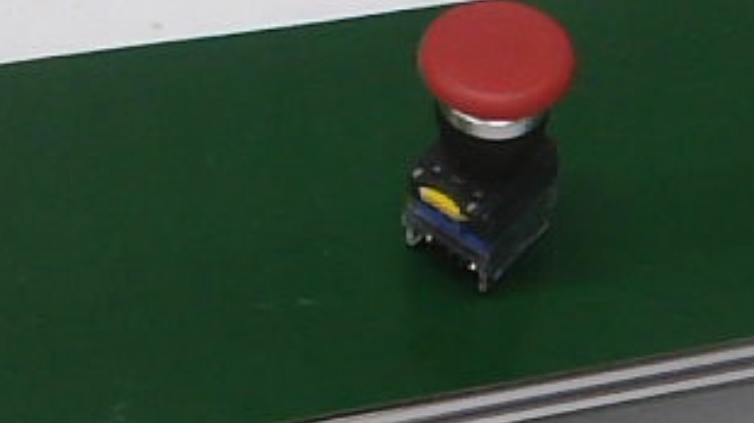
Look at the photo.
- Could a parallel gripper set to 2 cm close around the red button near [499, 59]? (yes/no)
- No
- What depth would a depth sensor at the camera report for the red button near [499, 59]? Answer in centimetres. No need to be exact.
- 28 cm
